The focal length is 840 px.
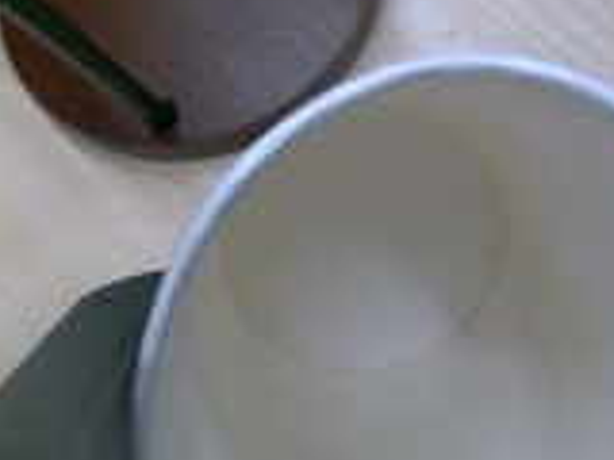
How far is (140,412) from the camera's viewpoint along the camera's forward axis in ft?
0.250

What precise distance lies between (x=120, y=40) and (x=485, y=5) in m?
0.095

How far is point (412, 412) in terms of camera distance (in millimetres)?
145

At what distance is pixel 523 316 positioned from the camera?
5.65 inches

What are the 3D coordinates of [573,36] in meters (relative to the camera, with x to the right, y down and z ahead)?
(0.067, -0.048, 0.207)

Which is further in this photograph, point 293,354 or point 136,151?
point 136,151

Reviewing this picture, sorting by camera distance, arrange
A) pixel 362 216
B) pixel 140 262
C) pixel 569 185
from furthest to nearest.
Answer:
1. pixel 140 262
2. pixel 362 216
3. pixel 569 185

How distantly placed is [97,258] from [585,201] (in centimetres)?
14.9

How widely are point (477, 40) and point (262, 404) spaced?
0.121m

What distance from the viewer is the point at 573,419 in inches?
4.42

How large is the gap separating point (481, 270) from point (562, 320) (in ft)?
0.111

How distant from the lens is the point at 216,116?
213 mm

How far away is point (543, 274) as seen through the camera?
135 millimetres

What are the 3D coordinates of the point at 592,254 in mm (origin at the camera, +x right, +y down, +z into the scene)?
(39, 3, 111)

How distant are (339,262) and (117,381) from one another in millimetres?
88

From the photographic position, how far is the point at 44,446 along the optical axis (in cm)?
6.6

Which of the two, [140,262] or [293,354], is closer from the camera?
[293,354]

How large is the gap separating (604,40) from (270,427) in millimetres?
136

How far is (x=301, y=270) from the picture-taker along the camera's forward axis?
16.2 centimetres

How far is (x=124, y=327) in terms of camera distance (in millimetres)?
85

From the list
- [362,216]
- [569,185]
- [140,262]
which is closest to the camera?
[569,185]

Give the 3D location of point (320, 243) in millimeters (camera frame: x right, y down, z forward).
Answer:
(3, 3, 161)
